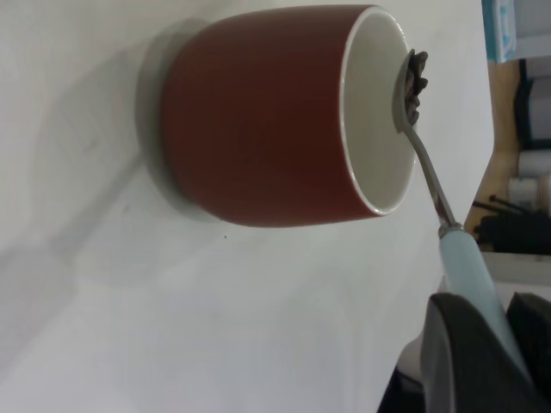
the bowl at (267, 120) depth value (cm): 19.0
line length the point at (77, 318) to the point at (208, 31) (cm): 12.6
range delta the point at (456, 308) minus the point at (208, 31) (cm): -10.7
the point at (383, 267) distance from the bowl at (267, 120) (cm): 28.2
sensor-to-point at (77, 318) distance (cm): 19.7
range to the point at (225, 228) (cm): 26.6
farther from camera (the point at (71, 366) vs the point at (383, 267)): point at (383, 267)
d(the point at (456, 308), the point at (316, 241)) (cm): 23.2
